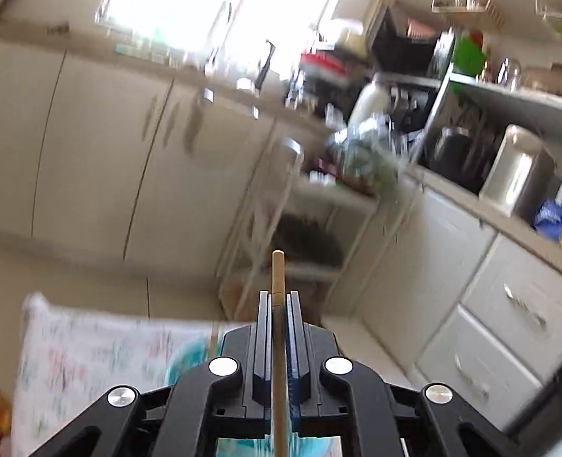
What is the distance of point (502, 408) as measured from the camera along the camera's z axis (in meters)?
0.56

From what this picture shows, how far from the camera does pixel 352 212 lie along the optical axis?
3.930 ft

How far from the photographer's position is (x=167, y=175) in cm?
102.2

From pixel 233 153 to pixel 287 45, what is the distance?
923mm

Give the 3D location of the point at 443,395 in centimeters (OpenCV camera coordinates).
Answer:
(3.9, 4.1, 6.5)

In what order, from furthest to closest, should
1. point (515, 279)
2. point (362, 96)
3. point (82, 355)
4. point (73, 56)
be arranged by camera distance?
1. point (362, 96)
2. point (73, 56)
3. point (515, 279)
4. point (82, 355)

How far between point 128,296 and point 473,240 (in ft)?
3.66

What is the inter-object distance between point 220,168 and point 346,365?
1047 mm

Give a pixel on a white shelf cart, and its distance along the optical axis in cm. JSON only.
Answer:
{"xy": [275, 213], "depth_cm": 97.3}

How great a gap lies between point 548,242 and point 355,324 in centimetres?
64.2

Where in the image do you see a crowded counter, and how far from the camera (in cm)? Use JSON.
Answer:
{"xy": [513, 192], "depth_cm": 85.4}

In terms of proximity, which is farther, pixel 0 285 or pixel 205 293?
pixel 205 293

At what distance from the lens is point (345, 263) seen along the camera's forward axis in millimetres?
1165

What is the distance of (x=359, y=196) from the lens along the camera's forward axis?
1013 mm

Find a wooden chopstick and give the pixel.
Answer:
[278,270]

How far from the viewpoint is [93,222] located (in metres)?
1.00

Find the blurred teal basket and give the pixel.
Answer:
(190, 362)

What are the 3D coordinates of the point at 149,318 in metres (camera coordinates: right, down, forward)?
(-0.444, 0.306, 1.018)

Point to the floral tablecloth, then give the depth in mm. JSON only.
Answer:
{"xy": [89, 352], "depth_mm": 338}

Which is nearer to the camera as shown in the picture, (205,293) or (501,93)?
(501,93)

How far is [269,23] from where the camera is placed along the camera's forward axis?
1440 mm

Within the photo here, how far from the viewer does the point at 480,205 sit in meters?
0.75
